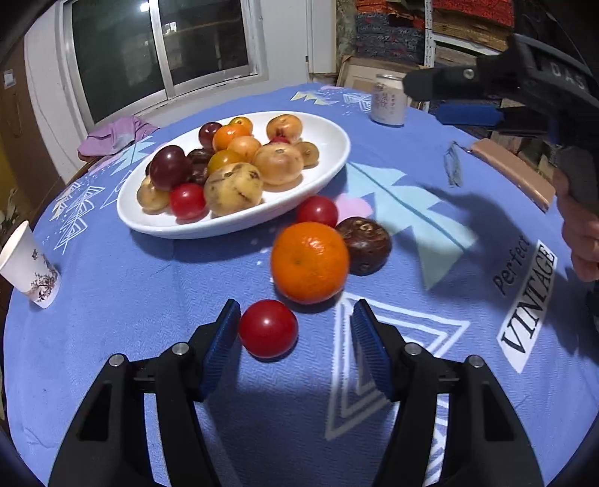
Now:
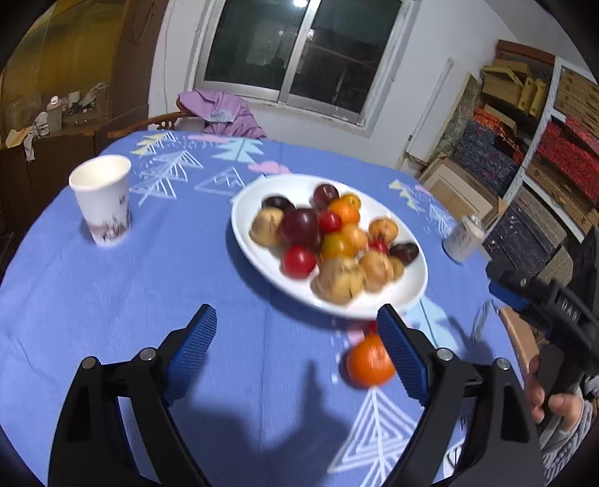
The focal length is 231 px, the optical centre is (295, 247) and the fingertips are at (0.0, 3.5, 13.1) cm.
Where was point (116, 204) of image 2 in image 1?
[32, 262]
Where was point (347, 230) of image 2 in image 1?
[232, 145]
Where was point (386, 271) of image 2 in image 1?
[286, 155]
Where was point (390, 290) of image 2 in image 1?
[310, 174]
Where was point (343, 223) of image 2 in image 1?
[227, 142]
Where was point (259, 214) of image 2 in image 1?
[141, 187]
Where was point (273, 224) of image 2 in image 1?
[151, 184]
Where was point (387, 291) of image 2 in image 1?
[307, 178]
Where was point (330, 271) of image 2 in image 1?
[210, 187]
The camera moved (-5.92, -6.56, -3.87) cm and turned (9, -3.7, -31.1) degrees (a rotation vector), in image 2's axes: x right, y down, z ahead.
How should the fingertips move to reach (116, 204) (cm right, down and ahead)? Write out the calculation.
Match in image 1: (32, 262)
Lens distortion: too large to triangulate
Depth ≈ 17.6 cm
Right of the camera ≈ -17.9 cm
Down from the camera ≈ -4.2 cm
From the fingertips = (right, down, depth) − fingertips = (-17.9, -4.2, 17.6) − (0.0, 3.5, 13.1) = (-17.9, -7.7, 4.5) cm
Between the fingers? no
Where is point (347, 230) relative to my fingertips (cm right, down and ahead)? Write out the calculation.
Match in image 1: (232, 145)
Lens distortion: too large to triangulate
Depth ≈ 26.8 cm
Right of the camera ≈ 6.2 cm
Down from the camera ≈ -1.9 cm
From the fingertips = (right, down, depth) − fingertips = (6.2, -1.9, 26.8) − (0.0, 3.5, 13.1) = (6.2, -5.4, 13.7) cm
Between the fingers? no
